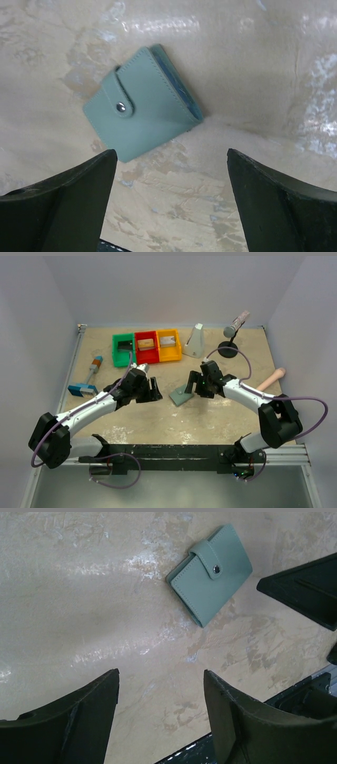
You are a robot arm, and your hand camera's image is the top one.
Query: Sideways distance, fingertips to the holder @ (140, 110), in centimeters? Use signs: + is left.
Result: 2.7
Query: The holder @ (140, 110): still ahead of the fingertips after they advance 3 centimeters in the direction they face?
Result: Yes.
